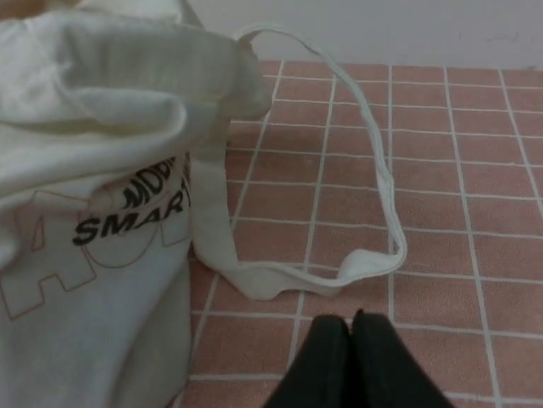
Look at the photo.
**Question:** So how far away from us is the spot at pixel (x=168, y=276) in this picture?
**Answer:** about 291 millimeters

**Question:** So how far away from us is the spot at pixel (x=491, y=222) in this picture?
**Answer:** about 386 millimeters

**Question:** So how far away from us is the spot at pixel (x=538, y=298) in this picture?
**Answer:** about 334 millimeters

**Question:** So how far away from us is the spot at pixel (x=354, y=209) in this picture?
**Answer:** about 402 millimeters

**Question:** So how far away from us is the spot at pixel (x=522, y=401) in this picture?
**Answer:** about 285 millimeters

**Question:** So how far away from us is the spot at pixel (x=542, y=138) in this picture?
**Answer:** about 458 millimeters

